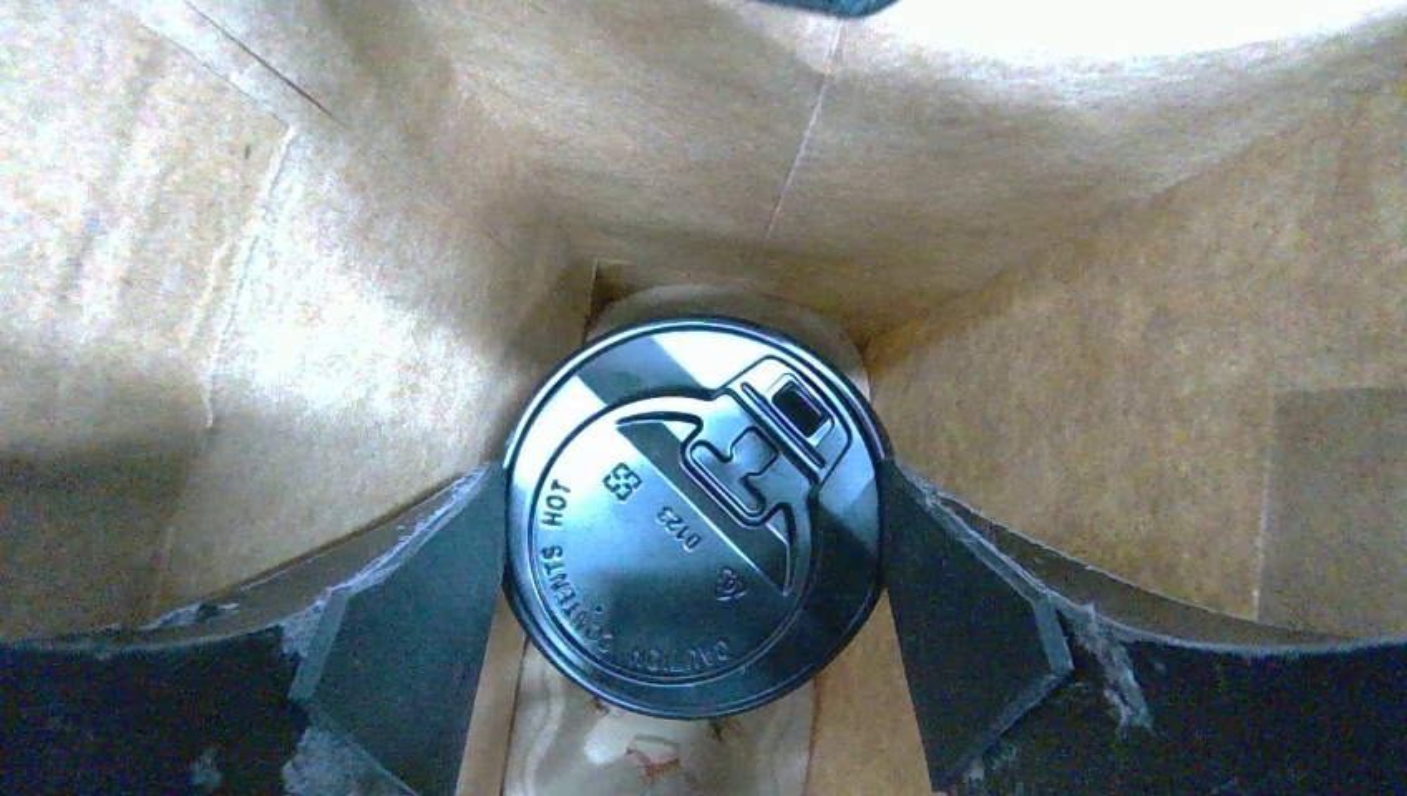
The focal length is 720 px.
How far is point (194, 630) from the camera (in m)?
0.07
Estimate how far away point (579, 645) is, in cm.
14.9
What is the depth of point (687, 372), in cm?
14.8
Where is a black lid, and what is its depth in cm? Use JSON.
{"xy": [701, 446], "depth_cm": 14.8}
